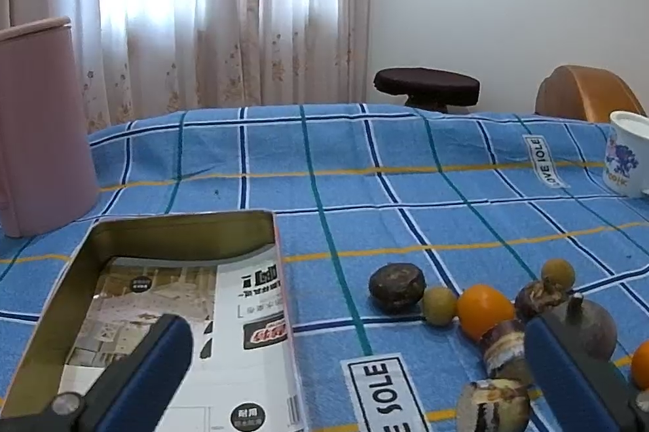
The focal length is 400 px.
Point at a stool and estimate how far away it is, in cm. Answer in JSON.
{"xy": [427, 88], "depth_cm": 204.5}
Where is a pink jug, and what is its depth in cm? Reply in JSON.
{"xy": [24, 70], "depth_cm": 26.6}
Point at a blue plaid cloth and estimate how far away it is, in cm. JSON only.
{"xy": [362, 185], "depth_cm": 44.2}
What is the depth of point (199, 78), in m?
1.349
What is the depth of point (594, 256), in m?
0.325
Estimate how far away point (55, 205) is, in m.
0.329
